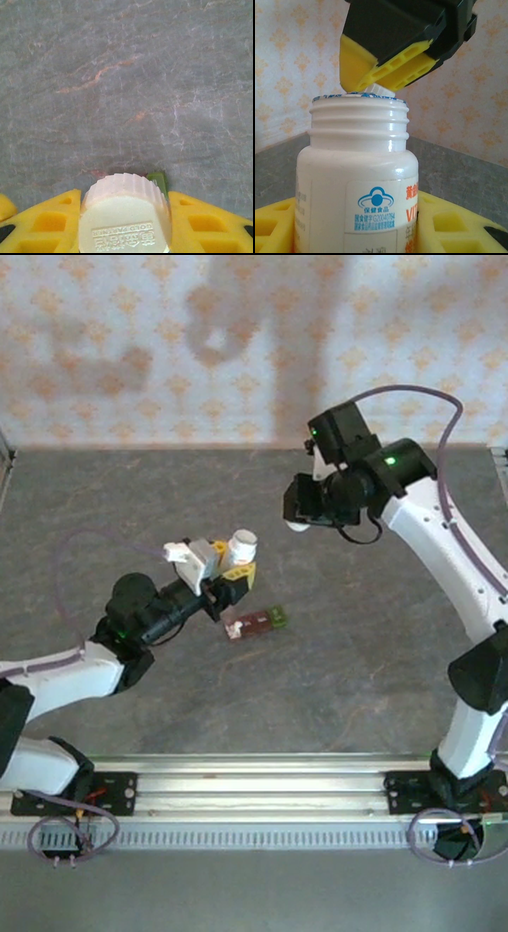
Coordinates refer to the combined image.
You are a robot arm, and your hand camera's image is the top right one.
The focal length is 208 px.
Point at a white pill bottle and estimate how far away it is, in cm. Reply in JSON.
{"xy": [356, 179], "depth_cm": 5.4}
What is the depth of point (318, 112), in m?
0.061
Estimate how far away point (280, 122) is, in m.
0.618
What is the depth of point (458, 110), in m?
0.656
